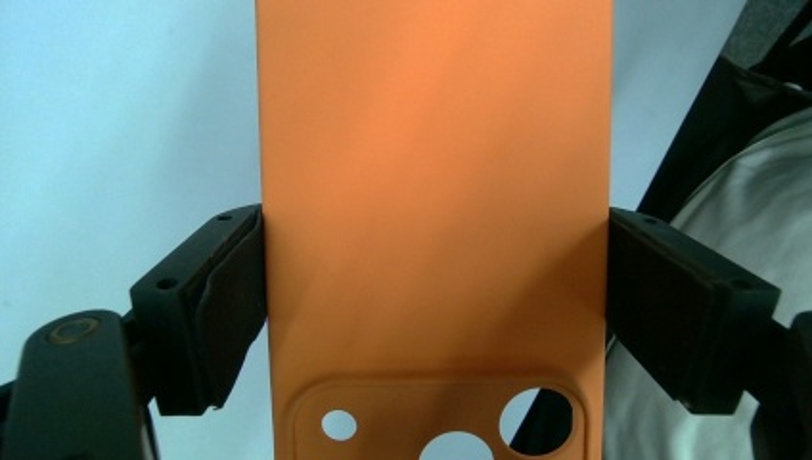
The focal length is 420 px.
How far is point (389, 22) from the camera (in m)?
0.09
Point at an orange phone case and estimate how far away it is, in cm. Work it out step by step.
Pixel: (435, 100)
Edges: (267, 230), (606, 230)
Apparent size = 606 - 267 = 339 px
Physical size ≈ 7.2 cm
Depth = focal length × physical size / apparent size = 420 × 7.2 / 339 = 8.9 cm
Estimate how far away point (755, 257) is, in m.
0.25
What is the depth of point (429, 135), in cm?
8.7
